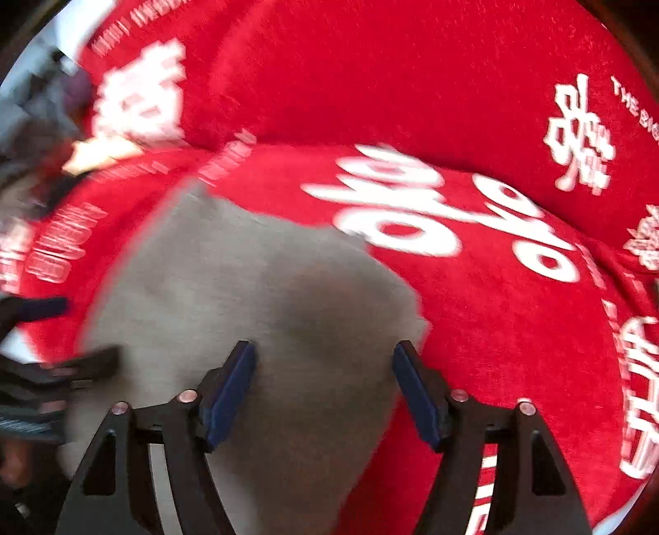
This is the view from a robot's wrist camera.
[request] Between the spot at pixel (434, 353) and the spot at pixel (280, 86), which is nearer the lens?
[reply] spot at pixel (434, 353)
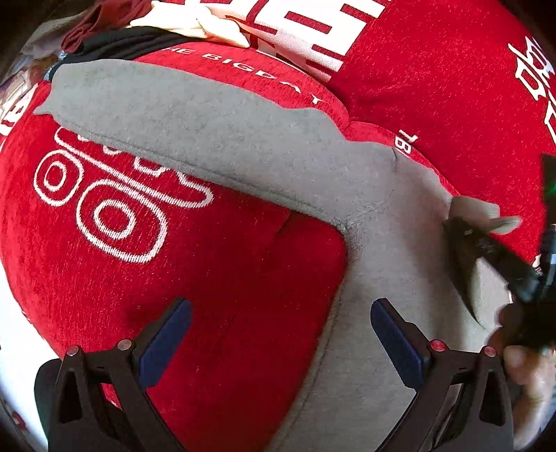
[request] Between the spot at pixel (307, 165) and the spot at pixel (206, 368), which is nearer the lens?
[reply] spot at pixel (206, 368)
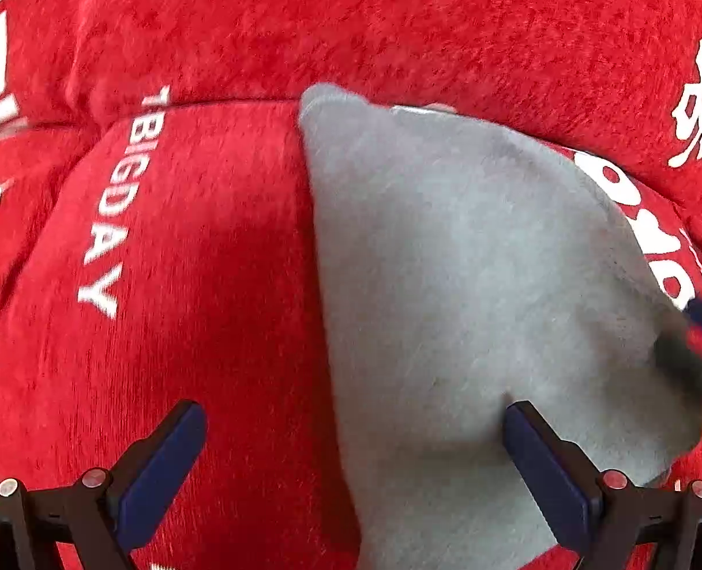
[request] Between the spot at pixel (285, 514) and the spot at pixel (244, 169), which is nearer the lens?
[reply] spot at pixel (285, 514)
